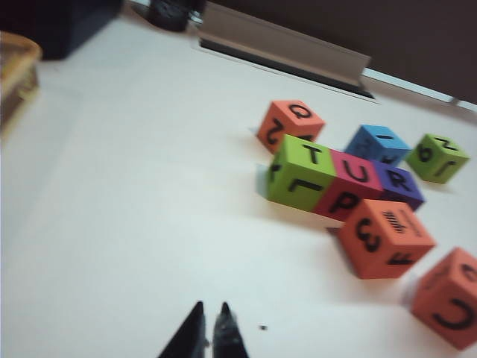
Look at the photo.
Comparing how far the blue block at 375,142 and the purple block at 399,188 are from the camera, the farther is the blue block.
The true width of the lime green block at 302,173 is 61 mm.
